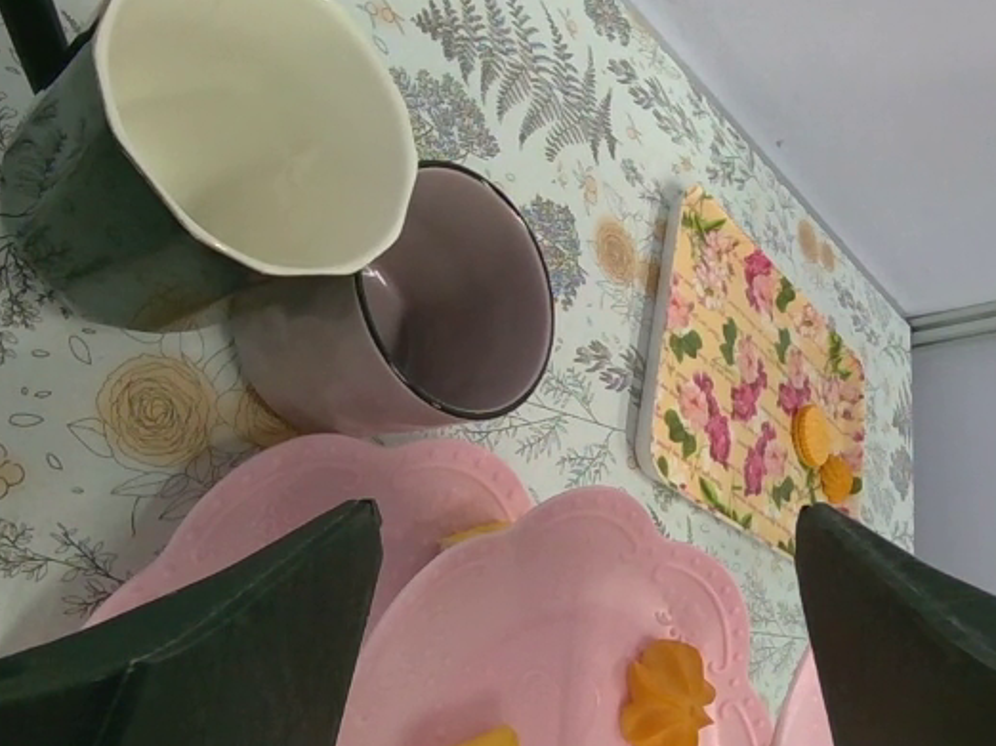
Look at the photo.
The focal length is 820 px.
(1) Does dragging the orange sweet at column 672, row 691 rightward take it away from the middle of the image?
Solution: yes
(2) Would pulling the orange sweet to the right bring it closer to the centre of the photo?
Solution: no
